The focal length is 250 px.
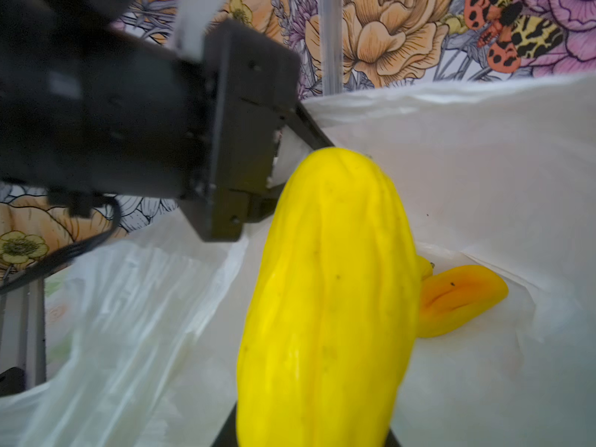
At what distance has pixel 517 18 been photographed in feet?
1.22

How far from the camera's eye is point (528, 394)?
215mm

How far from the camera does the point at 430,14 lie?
17.98 inches

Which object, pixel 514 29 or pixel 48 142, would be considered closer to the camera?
pixel 48 142

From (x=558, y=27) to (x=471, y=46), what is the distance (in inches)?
4.34

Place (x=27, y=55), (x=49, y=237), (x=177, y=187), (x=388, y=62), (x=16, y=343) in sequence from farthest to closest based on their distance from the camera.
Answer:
1. (x=388, y=62)
2. (x=49, y=237)
3. (x=16, y=343)
4. (x=177, y=187)
5. (x=27, y=55)

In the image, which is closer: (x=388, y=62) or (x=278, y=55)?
(x=278, y=55)

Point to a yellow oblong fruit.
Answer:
(326,289)

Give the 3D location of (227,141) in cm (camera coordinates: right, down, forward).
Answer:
(-2.4, -2.6, 8.8)

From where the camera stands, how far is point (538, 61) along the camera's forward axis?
371 millimetres

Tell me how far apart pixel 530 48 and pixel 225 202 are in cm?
52.3

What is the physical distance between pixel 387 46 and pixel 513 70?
24.1cm

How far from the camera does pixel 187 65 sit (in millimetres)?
94

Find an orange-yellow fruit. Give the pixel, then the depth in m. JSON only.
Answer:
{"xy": [458, 298], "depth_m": 0.241}

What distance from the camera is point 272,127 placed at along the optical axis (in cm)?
9.6

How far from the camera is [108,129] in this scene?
83mm

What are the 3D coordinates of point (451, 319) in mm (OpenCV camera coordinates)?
(150, 87, 235)

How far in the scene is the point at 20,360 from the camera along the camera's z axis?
0.32 m
